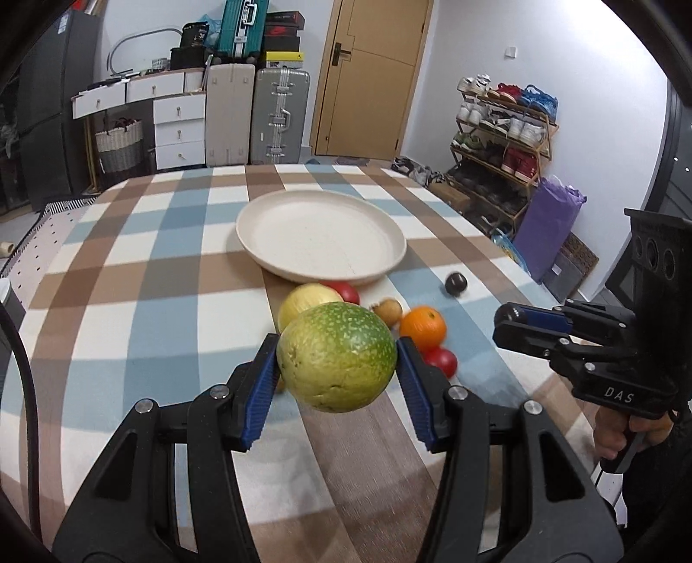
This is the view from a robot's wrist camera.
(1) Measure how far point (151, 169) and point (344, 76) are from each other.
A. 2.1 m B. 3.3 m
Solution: A
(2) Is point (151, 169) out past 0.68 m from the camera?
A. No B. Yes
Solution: B
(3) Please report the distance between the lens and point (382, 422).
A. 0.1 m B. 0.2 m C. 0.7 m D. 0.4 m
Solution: B
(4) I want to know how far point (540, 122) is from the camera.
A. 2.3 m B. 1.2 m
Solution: B
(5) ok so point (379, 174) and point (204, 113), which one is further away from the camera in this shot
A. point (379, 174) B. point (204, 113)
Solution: B
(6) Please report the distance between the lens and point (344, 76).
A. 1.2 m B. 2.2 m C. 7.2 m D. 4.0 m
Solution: B
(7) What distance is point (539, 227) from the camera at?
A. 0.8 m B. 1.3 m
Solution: B
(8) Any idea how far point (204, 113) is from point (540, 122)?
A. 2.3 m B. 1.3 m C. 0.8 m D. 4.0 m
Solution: A
